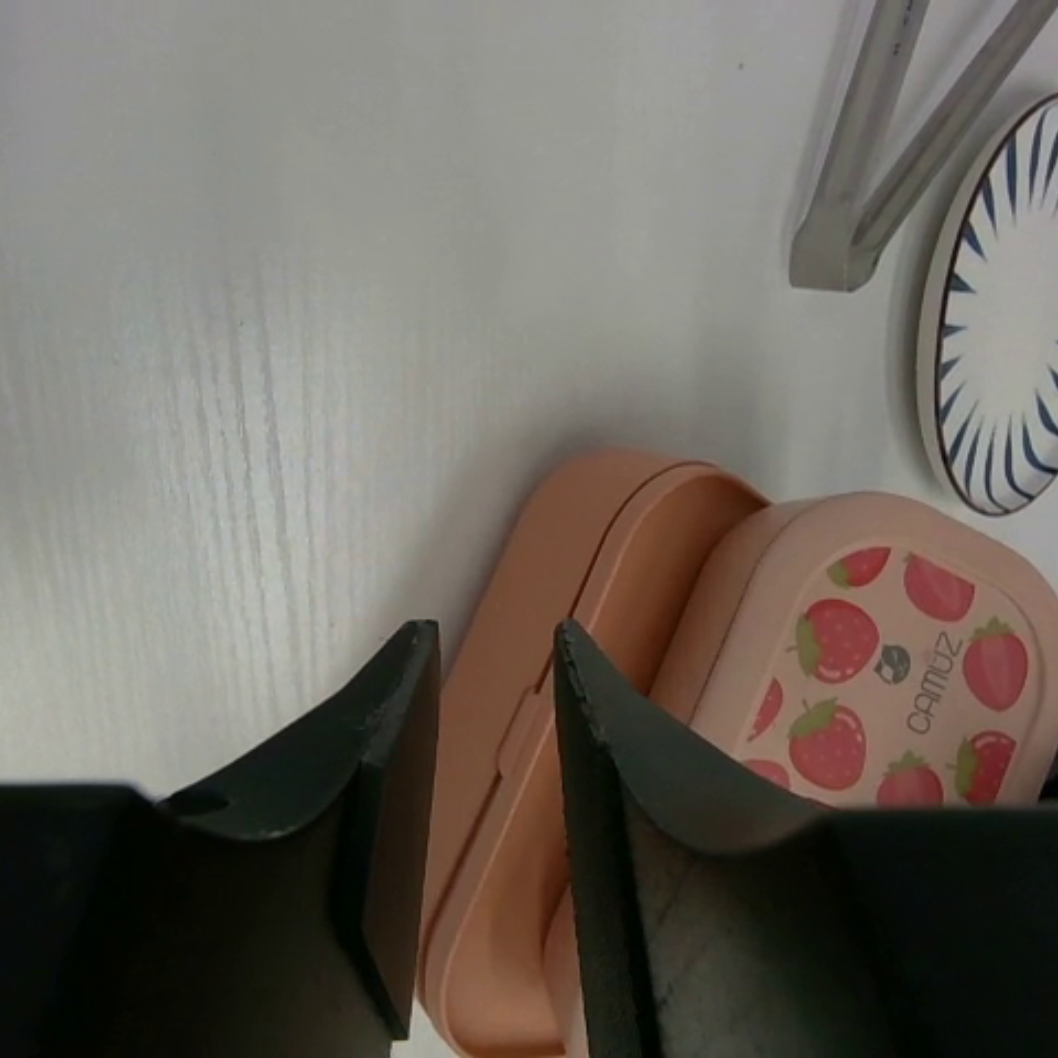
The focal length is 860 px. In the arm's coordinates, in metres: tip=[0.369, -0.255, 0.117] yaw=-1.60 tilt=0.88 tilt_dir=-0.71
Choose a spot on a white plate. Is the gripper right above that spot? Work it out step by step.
White plate: at (1030, 274)
Where the gripper would land: (265, 534)
Error right in the image ≈ 0.406 m
Error up in the image ≈ 0.079 m
Image right, in the arm's axes = (cos(yaw), sin(yaw)) = (cos(-1.60), sin(-1.60)) = (-0.029, -1.000)
Image up, in the arm's axes = (-sin(yaw), cos(yaw)) = (1.000, -0.029)
Move = error right · image right + error up · image up = 0.406 · (-0.029, -1.000) + 0.079 · (1.000, -0.029) = (0.067, -0.408) m
New position = tip + move = (0.369, -0.255) + (0.067, -0.408) = (0.436, -0.663) m
Length of the move = √(0.067² + (-0.408)²) = 0.413 m
Lined up (within 0.02 m)? 0.413 ≥ 0.02, so no
